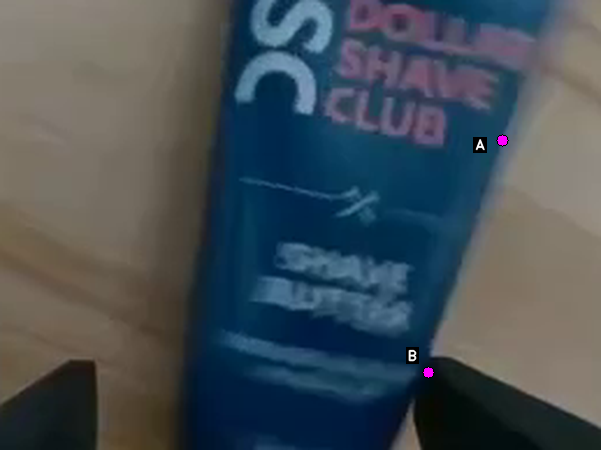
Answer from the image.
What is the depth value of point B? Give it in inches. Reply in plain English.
In this image, the depth of point B is roughly 4.1 in.

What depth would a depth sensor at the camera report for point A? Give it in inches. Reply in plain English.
The distance from the camera to point A comes out to 3.6 in.

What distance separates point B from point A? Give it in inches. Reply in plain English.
Taking depth into account, point B and point A are 1.3 in apart.

